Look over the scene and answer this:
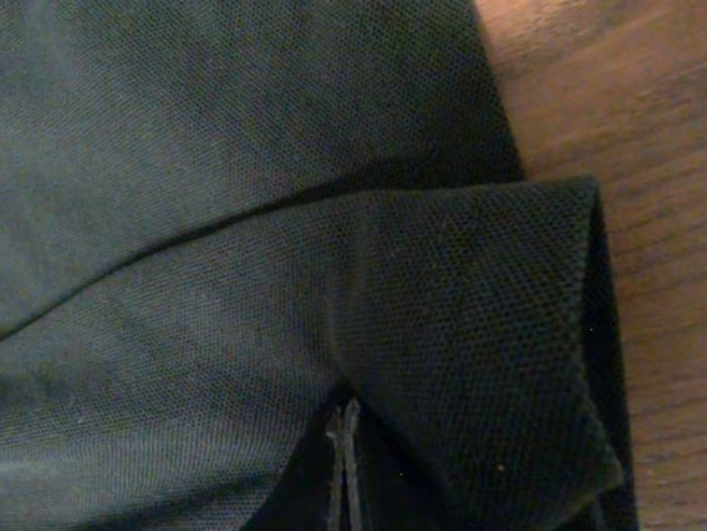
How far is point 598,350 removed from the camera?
74 millimetres

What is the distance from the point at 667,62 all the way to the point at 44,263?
0.148m

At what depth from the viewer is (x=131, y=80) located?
0.107 meters

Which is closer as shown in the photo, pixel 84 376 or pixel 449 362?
pixel 449 362

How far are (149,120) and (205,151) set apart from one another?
1.7 cm

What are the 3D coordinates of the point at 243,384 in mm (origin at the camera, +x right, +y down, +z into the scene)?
(-24, 26, 104)

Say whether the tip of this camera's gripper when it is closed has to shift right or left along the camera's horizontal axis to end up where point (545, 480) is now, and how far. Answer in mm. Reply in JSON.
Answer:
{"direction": "right", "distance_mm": 28}

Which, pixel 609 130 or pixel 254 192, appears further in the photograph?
pixel 254 192

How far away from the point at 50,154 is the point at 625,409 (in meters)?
0.140

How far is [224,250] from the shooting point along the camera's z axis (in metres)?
0.103

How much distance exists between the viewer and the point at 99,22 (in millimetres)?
111

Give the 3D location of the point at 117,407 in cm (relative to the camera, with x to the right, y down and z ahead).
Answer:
(-5.9, 3.6, 11.9)

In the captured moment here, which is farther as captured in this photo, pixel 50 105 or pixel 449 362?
pixel 50 105

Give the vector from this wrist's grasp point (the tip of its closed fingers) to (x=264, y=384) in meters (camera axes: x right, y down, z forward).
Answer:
(-0.017, -0.009, 0.007)

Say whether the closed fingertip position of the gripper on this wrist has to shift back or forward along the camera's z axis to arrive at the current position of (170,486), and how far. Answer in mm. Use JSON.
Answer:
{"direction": "forward", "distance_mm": 21}

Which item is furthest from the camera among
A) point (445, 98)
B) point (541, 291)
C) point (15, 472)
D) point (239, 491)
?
point (15, 472)

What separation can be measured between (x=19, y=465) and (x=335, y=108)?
131mm

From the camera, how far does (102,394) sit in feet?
0.397

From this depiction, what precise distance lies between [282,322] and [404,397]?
0.033m

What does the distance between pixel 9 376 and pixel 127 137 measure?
82 mm

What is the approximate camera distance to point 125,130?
110 millimetres

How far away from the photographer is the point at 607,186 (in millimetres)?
79

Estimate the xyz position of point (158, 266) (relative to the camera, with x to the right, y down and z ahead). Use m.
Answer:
(-0.046, 0.000, 0.112)

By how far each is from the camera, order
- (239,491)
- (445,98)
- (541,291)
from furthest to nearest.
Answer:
(239,491) → (445,98) → (541,291)

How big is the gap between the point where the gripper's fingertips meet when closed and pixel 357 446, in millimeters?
24

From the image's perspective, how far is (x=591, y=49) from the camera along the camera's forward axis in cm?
7.7

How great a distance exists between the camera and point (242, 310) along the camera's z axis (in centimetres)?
10.2
